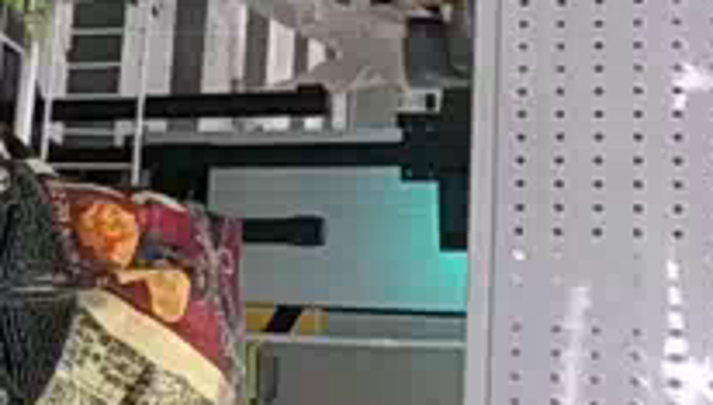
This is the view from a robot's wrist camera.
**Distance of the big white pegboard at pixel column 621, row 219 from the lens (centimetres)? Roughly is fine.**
That's 52 cm.

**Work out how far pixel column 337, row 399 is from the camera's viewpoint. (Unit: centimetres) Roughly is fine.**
It's about 210 cm away.

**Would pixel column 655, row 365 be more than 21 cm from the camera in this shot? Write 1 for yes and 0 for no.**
1

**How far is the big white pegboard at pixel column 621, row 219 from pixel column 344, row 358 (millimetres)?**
Best guess: 1675 mm.

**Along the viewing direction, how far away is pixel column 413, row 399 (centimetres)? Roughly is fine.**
Looks like 207 cm.

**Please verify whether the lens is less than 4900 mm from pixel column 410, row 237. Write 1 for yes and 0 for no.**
1

